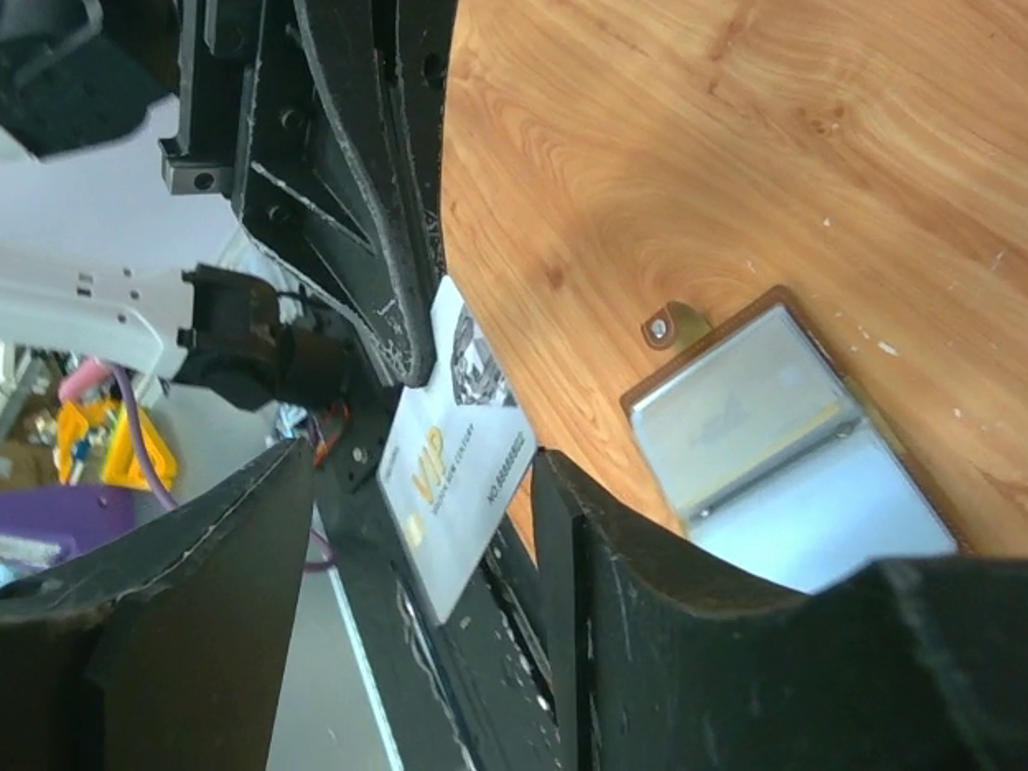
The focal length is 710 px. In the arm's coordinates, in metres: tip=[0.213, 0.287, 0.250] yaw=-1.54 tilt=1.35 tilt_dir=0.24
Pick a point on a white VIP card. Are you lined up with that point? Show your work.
White VIP card: at (462, 445)
Spot straight below the gripper: (487, 475)
Error right in the image ≈ -0.010 m
Error up in the image ≈ 0.009 m
Image right, in the arm's axes = (cos(yaw), sin(yaw)) = (cos(-1.54), sin(-1.54)) = (0.031, -1.000)
Image up, in the arm's axes = (-sin(yaw), cos(yaw)) = (1.000, 0.031)
Move = error right × image right + error up × image up = -0.010 × (0.031, -1.000) + 0.009 × (1.000, 0.031) = (0.009, 0.010) m
New position = tip + move = (0.213, 0.287) + (0.009, 0.010) = (0.222, 0.297) m
Length of the move = √(0.009² + 0.010²) = 0.013 m
Lined up (within 0.02 m)? 0.013 < 0.02, so yes
